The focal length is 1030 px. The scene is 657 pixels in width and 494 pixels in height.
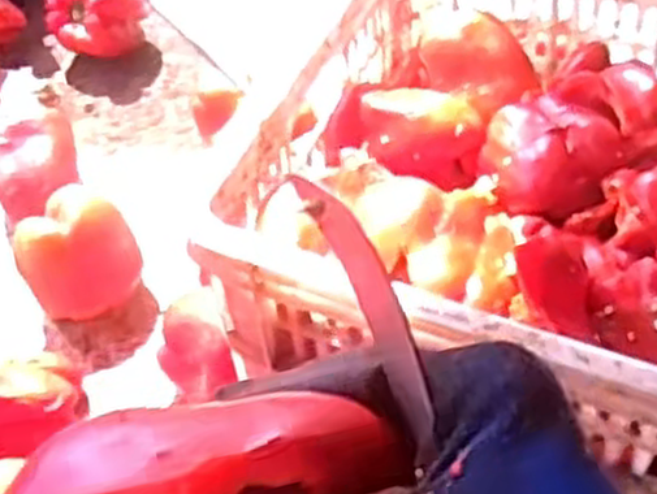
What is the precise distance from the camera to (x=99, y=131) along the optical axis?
1089 millimetres

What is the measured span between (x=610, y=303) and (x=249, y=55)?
0.68m

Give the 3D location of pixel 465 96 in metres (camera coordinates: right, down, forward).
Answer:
(0.100, -0.110, 0.751)

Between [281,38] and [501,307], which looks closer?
[501,307]

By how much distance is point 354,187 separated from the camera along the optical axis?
0.65m

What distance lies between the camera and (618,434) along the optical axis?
0.55 metres

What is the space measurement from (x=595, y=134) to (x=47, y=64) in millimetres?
691

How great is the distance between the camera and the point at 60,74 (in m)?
1.15

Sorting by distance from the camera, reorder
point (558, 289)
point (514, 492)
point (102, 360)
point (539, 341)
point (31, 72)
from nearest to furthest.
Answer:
point (514, 492)
point (539, 341)
point (558, 289)
point (102, 360)
point (31, 72)

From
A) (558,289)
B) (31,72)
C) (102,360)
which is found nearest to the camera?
(558,289)

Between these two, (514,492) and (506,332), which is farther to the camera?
(506,332)

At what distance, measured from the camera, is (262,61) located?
1.18 m

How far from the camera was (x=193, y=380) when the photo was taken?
0.80 metres

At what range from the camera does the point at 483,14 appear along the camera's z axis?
0.78 meters

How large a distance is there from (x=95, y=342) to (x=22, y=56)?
391mm

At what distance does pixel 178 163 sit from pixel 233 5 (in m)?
0.29

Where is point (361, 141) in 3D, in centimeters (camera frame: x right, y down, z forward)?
(2.3, -7.4, 71.8)

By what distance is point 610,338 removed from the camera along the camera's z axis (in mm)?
610

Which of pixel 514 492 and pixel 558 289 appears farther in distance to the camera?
pixel 558 289

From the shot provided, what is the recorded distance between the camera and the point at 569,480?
0.23 meters

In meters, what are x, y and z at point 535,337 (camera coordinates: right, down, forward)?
(0.103, 0.045, 0.509)

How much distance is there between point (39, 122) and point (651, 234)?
2.026 feet

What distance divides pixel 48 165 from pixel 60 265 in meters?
0.14
